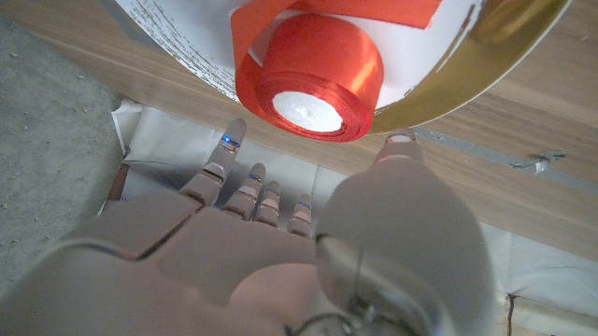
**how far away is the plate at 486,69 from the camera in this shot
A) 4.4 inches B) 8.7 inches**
A

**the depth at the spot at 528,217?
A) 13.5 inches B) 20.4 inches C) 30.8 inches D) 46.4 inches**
A

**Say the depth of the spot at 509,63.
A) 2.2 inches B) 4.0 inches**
B

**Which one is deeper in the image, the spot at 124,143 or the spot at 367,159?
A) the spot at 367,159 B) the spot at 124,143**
B

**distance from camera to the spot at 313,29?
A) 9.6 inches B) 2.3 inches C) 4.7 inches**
C

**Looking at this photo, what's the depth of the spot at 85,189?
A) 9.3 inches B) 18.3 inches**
B

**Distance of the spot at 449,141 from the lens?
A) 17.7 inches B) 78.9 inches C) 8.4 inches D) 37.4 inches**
C

